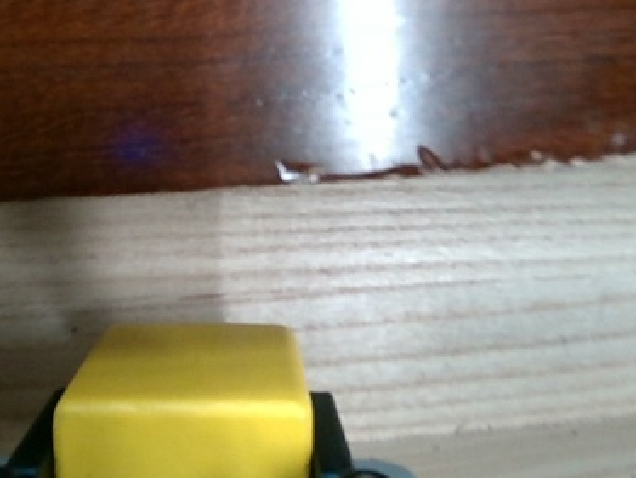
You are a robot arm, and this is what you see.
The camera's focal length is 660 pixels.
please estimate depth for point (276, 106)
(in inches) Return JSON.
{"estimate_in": 4.6}

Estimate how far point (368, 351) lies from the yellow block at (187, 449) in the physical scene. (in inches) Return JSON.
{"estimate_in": 4.4}

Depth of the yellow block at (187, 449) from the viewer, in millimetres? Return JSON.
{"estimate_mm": 123}

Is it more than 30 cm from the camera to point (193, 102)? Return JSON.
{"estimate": false}

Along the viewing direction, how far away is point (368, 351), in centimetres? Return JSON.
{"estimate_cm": 22.8}

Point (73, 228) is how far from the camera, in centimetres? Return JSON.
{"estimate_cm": 19.6}

